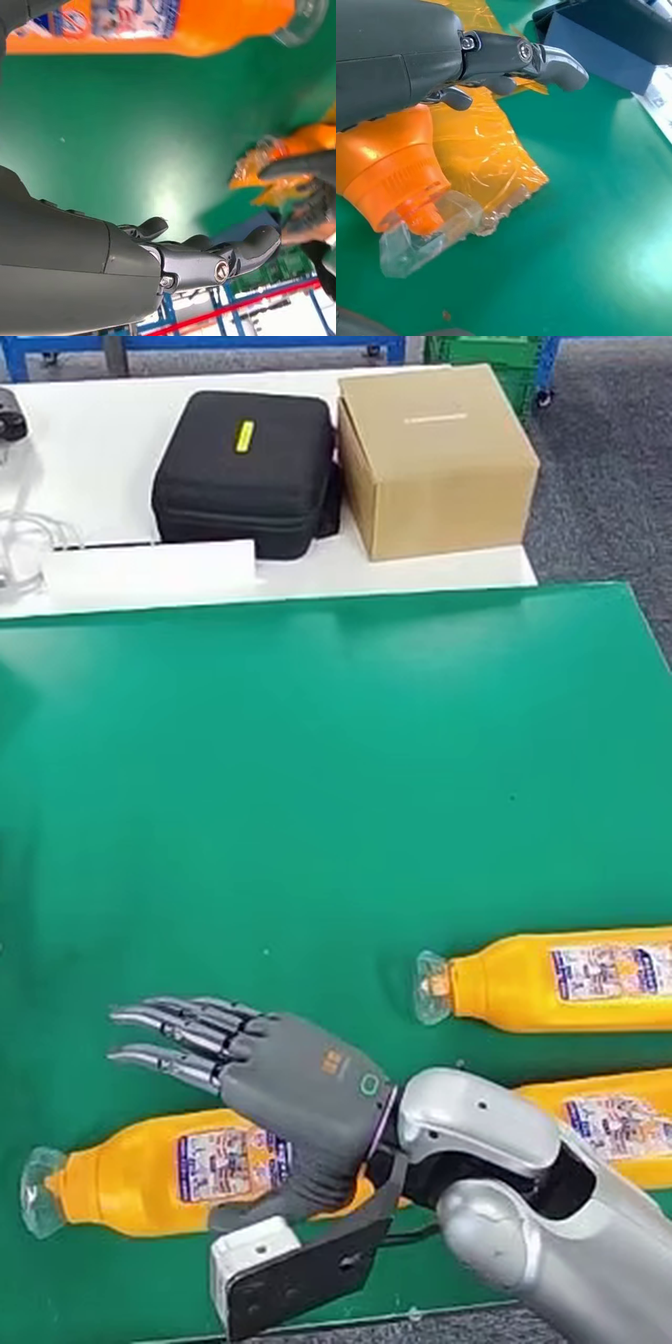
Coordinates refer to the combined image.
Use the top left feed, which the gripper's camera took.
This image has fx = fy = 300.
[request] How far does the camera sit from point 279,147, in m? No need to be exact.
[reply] About 0.47 meters
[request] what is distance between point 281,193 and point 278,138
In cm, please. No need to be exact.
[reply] About 22 centimeters
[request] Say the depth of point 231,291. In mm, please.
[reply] About 2384 millimeters
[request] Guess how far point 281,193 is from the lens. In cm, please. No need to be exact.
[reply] About 66 centimeters
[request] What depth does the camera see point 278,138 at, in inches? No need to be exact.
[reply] About 19 inches
